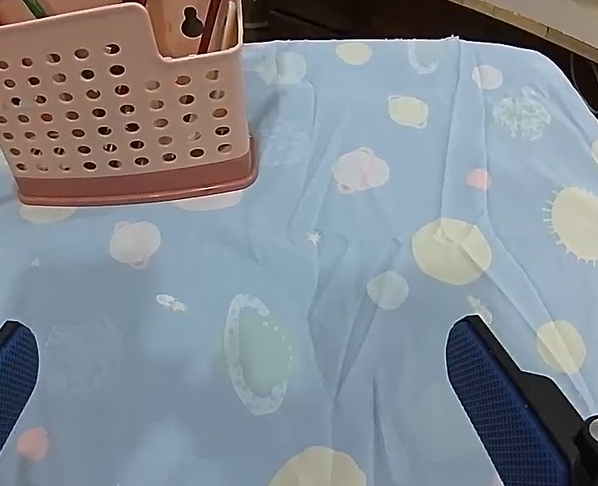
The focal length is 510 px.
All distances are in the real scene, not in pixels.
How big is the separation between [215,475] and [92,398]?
0.079 m

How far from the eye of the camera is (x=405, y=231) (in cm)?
31.9

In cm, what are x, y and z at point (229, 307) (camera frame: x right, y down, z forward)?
(-3.9, 3.7, 28.8)

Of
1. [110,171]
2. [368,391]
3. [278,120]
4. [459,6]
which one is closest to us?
[368,391]

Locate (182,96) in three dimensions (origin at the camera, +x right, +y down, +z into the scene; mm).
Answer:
(-70, -89, 294)

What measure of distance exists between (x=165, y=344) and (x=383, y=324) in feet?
0.396

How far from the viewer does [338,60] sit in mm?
439

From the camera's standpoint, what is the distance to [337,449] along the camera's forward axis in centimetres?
23.3

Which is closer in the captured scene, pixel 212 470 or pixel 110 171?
pixel 212 470

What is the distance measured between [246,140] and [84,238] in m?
0.130

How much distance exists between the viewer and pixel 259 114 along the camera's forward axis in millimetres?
403

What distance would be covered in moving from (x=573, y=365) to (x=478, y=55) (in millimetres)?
305

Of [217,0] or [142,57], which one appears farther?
[217,0]

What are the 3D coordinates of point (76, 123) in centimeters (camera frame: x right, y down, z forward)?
(-14.2, -7.5, 29.7)

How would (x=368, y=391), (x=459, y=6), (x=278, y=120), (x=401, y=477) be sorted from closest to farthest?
1. (x=401, y=477)
2. (x=368, y=391)
3. (x=278, y=120)
4. (x=459, y=6)

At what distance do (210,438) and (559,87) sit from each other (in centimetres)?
40.0

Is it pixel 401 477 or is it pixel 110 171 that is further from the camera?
pixel 110 171

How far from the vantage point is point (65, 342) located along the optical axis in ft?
0.887

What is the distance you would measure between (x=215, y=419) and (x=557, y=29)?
0.528 metres

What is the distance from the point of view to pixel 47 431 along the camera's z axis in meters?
0.233

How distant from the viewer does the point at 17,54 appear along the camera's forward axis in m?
0.256

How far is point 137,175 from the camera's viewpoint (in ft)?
1.098

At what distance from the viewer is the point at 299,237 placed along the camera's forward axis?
1.051ft
